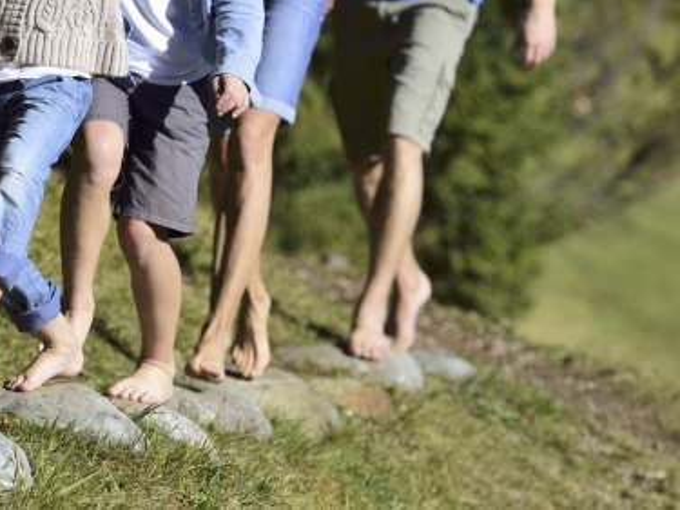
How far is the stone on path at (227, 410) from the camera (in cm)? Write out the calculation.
Edge pixels: (169, 405), (269, 421)
Physical size ≈ 27.1 cm
Size in the image = √((269 - 169)² + (421 - 405)²) = 101 px
Focal length ≈ 3820 px
Distance = focal length × physical size / size in the image = 3820 × 27.1 / 101 = 1025.0 cm
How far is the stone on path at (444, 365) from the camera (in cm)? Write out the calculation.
Edge pixels: (413, 355), (476, 370)
Physical size ≈ 23.4 cm
Size in the image = √((476 - 413)² + (370 - 355)²) = 65 px
Distance = focal length × physical size / size in the image = 3820 × 23.4 / 65 = 1375.2 cm
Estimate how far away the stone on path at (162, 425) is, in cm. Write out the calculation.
Edge pixels: (109, 399), (216, 452)
Physical size ≈ 28.7 cm
Size in the image = √((216 - 109)² + (452 - 399)²) = 119 px
Distance = focal length × physical size / size in the image = 3820 × 28.7 / 119 = 921.3 cm
